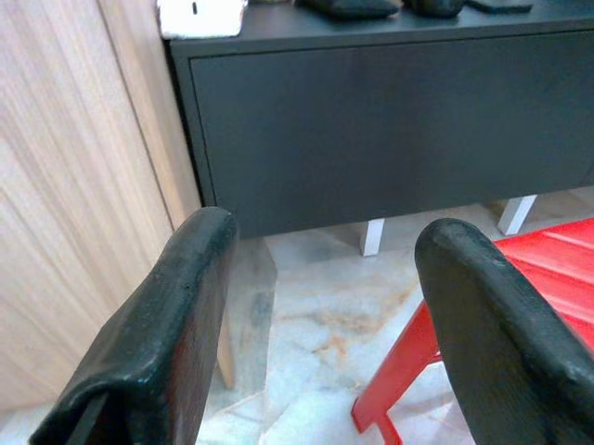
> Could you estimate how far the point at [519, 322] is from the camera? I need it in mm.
63mm.
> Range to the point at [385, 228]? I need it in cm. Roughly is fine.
106cm.
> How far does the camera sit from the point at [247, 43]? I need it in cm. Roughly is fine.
48cm.
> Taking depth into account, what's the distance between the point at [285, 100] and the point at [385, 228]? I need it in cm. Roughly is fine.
62cm.
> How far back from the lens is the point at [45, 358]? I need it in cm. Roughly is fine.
53cm.
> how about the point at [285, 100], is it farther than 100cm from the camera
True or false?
False.
